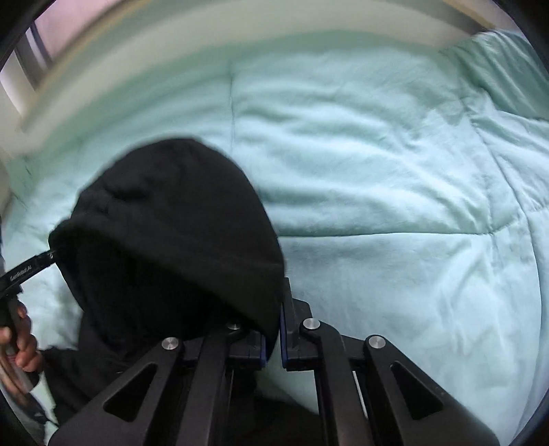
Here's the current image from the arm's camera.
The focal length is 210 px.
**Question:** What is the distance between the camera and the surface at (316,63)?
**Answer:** 28.6 centimetres

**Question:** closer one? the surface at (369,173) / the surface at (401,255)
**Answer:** the surface at (401,255)

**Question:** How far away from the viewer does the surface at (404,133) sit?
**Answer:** 24.4 centimetres

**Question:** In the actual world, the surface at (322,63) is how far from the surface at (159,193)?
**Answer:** 34.7 centimetres

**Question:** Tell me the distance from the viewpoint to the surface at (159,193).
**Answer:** 15.5 centimetres

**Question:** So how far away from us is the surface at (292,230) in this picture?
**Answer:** 22.7 centimetres

